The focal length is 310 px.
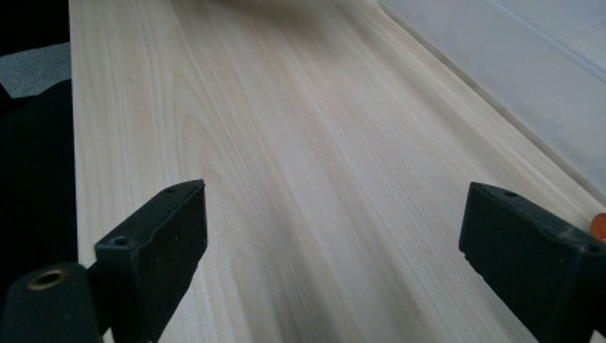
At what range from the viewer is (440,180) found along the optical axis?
0.501 feet

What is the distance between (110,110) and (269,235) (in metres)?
0.139

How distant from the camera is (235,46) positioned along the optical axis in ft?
0.727

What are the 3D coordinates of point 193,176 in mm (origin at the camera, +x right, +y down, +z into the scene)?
(-59, 3, 167)

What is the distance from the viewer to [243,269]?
0.454 feet

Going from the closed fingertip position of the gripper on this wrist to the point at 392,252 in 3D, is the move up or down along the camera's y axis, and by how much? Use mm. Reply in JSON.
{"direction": "down", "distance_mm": 29}

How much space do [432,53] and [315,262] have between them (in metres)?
0.152

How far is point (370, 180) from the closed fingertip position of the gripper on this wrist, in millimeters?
50

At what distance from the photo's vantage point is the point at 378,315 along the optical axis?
0.125 meters

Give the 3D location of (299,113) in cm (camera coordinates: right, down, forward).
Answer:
(-0.2, -3.4, 18.3)

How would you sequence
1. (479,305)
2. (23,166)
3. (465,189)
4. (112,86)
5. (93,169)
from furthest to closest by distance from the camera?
(23,166), (112,86), (93,169), (465,189), (479,305)

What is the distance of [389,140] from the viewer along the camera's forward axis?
6.59 inches

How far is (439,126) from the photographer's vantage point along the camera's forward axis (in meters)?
0.169

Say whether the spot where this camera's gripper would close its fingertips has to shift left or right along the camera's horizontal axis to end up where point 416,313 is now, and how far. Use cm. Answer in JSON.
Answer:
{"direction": "right", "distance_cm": 3.7}

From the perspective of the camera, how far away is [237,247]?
144mm

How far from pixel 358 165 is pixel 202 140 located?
0.294ft

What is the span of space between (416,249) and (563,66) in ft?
0.309

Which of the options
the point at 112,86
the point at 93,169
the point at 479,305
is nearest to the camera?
the point at 479,305

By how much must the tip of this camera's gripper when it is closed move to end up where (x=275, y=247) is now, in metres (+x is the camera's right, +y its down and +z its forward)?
(-0.021, 0.028, 0.030)

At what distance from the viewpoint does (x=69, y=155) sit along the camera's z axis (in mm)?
275

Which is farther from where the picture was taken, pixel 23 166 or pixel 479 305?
pixel 23 166

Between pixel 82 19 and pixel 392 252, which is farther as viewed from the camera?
pixel 82 19

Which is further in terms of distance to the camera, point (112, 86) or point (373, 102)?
point (112, 86)

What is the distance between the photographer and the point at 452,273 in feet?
0.427

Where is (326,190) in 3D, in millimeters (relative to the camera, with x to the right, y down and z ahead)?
(12, 10, 155)

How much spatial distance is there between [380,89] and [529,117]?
77 mm

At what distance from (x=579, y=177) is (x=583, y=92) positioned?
0.152 feet
